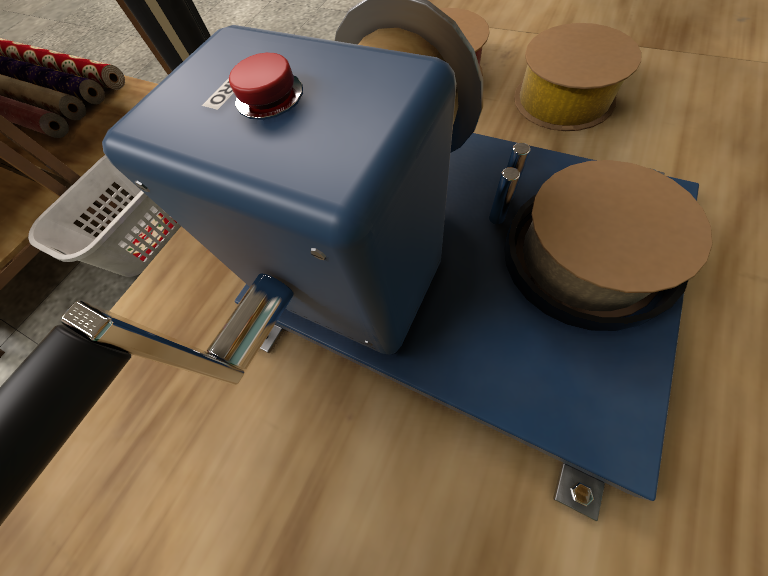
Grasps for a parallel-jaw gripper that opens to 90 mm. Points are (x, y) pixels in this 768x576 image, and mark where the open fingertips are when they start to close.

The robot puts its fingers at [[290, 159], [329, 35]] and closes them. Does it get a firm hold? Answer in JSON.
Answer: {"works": false, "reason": "slips"}

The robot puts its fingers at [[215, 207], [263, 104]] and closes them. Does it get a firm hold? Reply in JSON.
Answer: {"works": false, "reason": "finger_hits_object"}

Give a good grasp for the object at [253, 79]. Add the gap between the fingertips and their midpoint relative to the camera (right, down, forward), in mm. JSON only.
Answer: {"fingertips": [[209, 114], [324, 70]], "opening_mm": 45, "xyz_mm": [-42, -71, 118]}

